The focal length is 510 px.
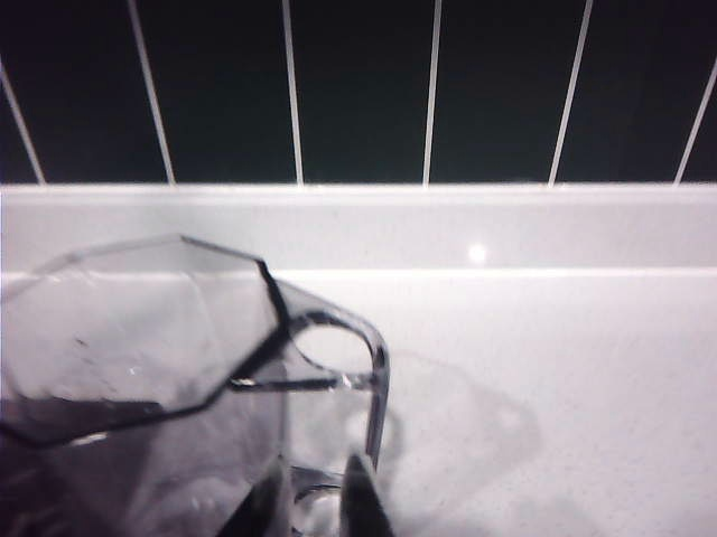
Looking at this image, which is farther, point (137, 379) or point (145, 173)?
point (145, 173)

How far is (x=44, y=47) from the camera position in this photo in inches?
10.34

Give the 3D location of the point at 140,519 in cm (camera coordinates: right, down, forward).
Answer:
(-8.3, 9.4, 18.9)

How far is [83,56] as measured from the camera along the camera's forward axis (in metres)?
0.266

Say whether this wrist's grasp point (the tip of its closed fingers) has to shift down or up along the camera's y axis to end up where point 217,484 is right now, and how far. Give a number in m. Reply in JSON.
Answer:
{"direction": "down", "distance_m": 0.049}

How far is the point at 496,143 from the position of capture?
297mm

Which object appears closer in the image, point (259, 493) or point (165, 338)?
point (259, 493)

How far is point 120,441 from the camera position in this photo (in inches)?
8.33

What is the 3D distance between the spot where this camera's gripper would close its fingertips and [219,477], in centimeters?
12.7

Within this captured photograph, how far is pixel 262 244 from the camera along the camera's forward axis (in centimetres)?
31.6

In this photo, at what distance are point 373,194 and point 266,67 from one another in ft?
0.300

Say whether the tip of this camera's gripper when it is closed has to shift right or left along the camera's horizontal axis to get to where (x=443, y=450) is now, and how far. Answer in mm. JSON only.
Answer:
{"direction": "right", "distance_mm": 42}

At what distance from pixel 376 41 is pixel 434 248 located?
0.125m

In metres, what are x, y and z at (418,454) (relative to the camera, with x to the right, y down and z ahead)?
(0.023, 0.079, 0.215)

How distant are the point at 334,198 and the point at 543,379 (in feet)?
0.500

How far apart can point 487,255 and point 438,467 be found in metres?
0.152

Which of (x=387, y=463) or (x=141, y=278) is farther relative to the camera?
(x=141, y=278)

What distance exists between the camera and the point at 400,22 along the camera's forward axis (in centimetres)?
25.9

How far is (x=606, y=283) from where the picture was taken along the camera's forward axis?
322 mm

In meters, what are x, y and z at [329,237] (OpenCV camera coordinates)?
(-0.022, -0.018, 0.314)

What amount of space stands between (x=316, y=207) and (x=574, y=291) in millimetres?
166

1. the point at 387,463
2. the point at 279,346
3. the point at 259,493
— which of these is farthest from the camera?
the point at 387,463

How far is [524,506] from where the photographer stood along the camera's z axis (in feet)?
0.645

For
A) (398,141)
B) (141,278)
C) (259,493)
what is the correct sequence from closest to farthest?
1. (259,493)
2. (398,141)
3. (141,278)

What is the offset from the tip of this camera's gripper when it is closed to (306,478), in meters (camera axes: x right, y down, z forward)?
(-0.015, 0.048, 0.109)

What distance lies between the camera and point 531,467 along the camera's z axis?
0.211 meters

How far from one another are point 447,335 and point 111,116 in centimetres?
22.2
